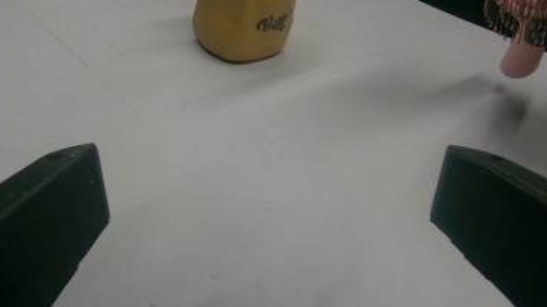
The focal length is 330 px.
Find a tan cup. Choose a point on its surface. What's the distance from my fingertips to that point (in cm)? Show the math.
Where the fingertips would meet: pixel (267, 162), depth ≈ 10.8 cm
Tan cup: pixel (243, 23), depth ≈ 24.6 cm
Ahead = object depth - fingertip depth = 24.6 - 10.8 = 13.8 cm
Right of the fingertips ≈ -1.2 cm
Down from the fingertips ≈ -11.1 cm
Straight-line distance = √(ahead² + right² + down²) = √(13.8² + (-1.2)² + (-11.1)²) = 17.8 cm
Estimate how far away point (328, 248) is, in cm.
16.1
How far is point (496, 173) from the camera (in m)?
0.072
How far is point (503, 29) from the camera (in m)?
0.253
